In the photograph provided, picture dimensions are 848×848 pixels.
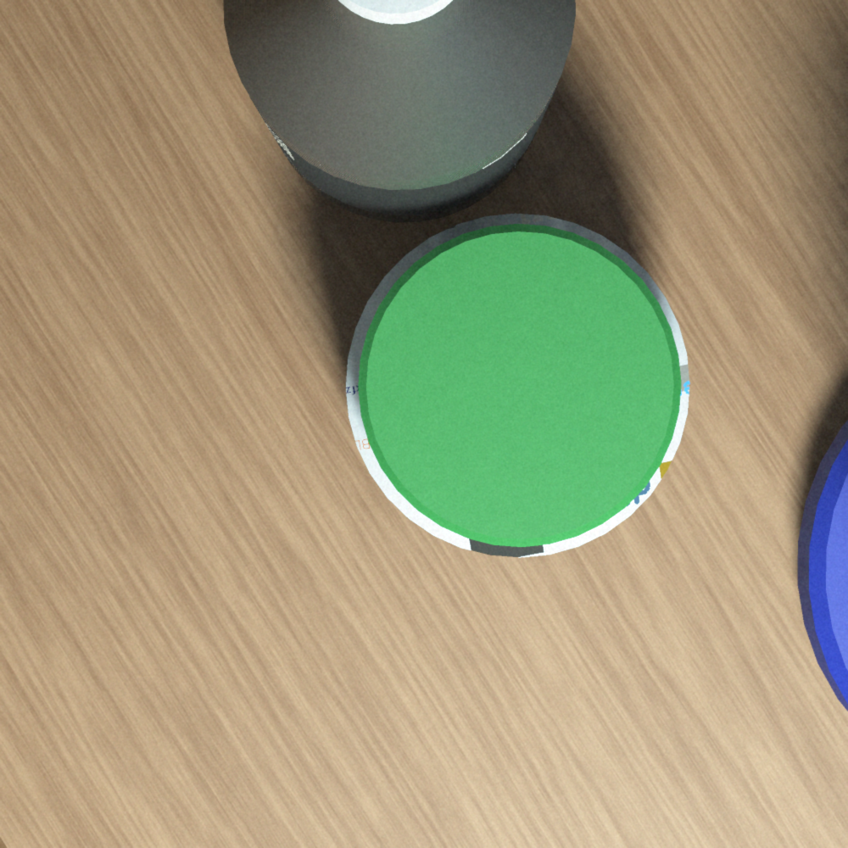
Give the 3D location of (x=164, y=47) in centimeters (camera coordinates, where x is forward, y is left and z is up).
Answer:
(91.0, 7.0, 10.2)

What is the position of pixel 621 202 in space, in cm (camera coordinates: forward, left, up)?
(91.0, -5.3, 6.0)

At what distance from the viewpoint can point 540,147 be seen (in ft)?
2.985

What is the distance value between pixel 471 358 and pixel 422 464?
0.093 ft

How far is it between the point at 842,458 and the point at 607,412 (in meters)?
0.091

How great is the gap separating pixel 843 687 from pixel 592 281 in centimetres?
14.0

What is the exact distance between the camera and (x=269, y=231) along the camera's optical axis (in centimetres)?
91.0

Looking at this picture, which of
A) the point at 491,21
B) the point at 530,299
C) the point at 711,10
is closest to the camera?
the point at 491,21

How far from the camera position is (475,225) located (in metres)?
0.833

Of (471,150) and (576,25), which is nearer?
(471,150)

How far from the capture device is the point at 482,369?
815mm

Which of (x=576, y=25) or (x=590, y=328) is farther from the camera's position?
(x=576, y=25)

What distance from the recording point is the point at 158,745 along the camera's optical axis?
35.89 inches

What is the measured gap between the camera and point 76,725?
0.912m

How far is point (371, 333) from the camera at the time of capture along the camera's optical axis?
2.677ft

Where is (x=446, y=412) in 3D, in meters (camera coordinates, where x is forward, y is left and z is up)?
(0.815, -0.005, 0.003)

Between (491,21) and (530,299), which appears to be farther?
(530,299)

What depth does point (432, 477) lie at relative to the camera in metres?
0.815

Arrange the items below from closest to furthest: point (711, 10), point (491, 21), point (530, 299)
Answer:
point (491, 21)
point (530, 299)
point (711, 10)

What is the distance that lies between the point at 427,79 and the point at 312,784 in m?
0.285

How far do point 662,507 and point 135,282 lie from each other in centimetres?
15.5

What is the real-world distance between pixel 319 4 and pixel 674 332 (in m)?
0.189

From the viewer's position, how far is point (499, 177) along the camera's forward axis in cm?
86.0
